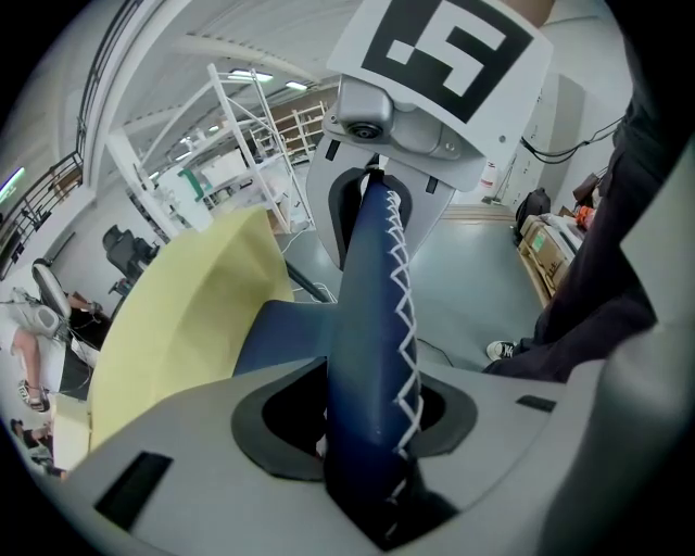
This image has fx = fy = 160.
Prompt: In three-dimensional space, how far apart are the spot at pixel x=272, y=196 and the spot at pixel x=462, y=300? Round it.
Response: 1.7 metres

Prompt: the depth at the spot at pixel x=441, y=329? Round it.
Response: 0.8 metres

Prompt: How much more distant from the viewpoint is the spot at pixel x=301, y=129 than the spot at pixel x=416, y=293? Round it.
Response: 3.5 metres

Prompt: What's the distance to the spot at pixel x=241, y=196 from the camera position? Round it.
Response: 1.5 metres

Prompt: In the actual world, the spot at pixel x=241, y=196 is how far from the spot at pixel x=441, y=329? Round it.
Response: 2.1 metres

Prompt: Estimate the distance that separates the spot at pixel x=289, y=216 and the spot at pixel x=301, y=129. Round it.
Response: 5.3 metres

